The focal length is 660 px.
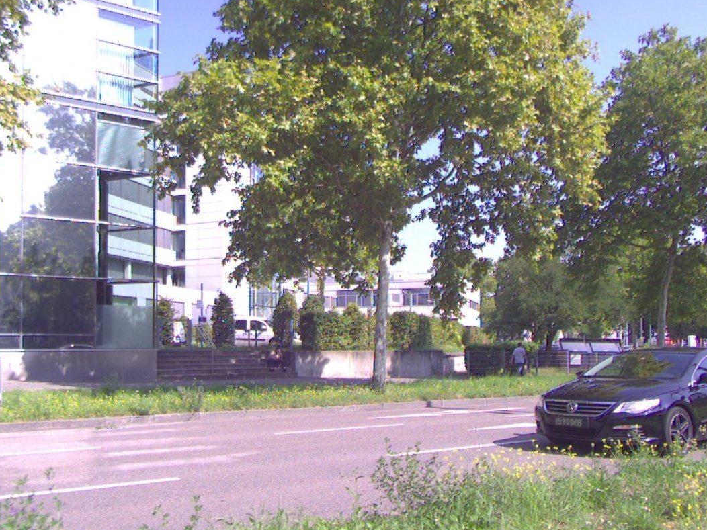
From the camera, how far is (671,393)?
917cm

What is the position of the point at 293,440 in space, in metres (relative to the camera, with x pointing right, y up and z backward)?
(-0.87, -2.44, -9.40)

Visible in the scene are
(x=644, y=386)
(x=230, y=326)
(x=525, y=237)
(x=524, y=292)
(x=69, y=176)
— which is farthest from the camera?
(x=524, y=292)

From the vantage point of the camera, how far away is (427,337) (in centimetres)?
3812

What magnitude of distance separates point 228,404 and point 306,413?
1820 mm

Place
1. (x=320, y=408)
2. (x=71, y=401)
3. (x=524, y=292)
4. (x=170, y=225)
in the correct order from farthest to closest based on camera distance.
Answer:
(x=170, y=225) > (x=524, y=292) > (x=320, y=408) > (x=71, y=401)

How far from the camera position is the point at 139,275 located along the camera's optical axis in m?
24.0

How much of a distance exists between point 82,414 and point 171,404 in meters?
1.94

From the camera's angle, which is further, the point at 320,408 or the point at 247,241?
the point at 247,241

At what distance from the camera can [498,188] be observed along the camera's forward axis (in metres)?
22.6

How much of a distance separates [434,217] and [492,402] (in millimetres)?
7081

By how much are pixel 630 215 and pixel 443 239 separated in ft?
30.2

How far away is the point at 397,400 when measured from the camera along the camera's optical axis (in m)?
16.9

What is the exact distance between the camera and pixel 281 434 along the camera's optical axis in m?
10.1

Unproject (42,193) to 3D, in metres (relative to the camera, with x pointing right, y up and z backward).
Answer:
(-13.82, 3.12, -28.24)

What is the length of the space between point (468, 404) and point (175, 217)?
59.1 metres

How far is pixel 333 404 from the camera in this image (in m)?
15.6

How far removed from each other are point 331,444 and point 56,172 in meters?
27.2

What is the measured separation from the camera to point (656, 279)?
95.1 ft

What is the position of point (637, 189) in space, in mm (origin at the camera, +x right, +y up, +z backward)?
(12017, 3004, -30616)

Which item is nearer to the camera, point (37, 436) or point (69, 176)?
point (37, 436)

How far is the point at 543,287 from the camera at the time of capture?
47.6 meters

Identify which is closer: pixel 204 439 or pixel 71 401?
pixel 204 439
